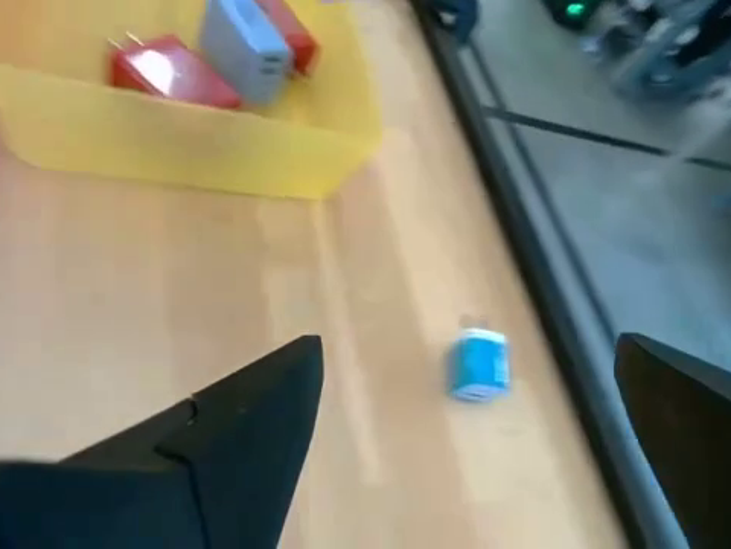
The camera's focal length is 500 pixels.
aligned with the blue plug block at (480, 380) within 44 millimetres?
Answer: No.
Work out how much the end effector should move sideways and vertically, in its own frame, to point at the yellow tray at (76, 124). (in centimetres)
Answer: You'd move 17.0 centimetres left and 4.1 centimetres up.
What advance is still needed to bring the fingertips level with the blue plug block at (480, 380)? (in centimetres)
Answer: 14.4 centimetres in the pointing direction.
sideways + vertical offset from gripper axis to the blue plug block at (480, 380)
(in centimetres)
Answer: Move 1.8 centimetres right and 9.9 centimetres down.
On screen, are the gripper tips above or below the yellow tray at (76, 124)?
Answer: In the photo, the gripper tips are below the yellow tray at (76, 124).
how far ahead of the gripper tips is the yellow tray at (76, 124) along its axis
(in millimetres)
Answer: Something like 134 millimetres.
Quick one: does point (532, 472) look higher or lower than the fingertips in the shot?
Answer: Point (532, 472) is lower in the shot.
